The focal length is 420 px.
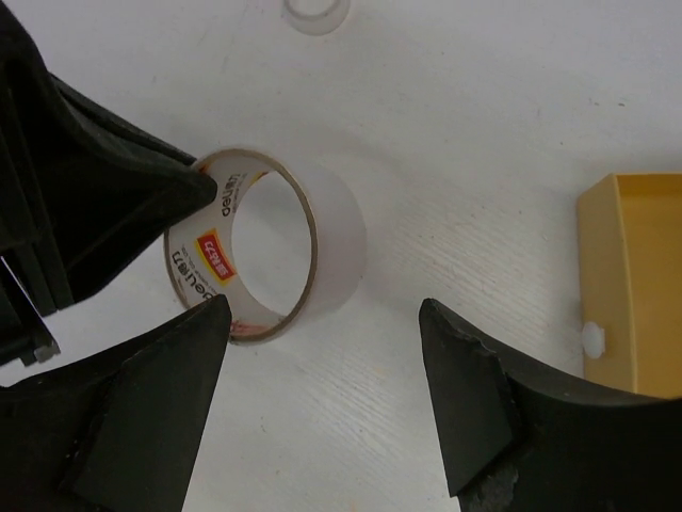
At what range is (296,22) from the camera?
31.4cm

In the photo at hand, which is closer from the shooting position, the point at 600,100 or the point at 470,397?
the point at 470,397

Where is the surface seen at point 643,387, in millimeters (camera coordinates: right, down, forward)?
(195, 81, 267)

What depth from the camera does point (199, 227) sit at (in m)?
0.205

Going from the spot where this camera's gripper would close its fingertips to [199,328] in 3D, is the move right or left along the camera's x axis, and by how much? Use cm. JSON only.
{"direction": "left", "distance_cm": 3.5}

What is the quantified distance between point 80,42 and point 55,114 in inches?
13.71

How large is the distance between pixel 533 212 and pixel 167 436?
266 millimetres

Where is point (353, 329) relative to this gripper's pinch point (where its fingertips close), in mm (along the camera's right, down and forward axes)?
(15, 32, 157)

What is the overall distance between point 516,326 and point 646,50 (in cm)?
20.5

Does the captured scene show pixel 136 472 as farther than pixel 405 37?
No

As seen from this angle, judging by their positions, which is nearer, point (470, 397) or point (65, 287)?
point (470, 397)

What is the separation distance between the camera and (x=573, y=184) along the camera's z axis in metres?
0.282

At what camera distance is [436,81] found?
0.994ft

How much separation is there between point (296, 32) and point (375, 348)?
0.251 meters

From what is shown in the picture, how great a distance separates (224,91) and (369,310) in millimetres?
210

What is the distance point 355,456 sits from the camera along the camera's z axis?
0.989ft

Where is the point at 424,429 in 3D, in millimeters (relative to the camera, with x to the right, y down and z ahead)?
(59, 118, 293)

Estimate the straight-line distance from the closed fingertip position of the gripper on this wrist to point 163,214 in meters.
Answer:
0.082

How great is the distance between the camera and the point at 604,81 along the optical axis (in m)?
0.281

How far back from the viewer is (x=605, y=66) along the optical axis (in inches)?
11.08

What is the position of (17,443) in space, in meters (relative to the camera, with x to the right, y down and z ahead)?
(-0.043, 0.024, 0.054)

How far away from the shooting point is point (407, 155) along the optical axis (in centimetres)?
30.4

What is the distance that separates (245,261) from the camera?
32.4cm

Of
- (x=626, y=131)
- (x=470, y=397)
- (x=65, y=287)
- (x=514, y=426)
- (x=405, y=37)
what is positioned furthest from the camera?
(x=405, y=37)

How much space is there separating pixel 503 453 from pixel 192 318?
0.284 ft

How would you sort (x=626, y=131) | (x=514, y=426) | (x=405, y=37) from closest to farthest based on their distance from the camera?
1. (x=514, y=426)
2. (x=626, y=131)
3. (x=405, y=37)

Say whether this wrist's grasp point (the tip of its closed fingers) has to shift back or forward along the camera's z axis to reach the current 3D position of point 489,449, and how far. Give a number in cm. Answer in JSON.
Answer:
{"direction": "back", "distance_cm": 6.5}
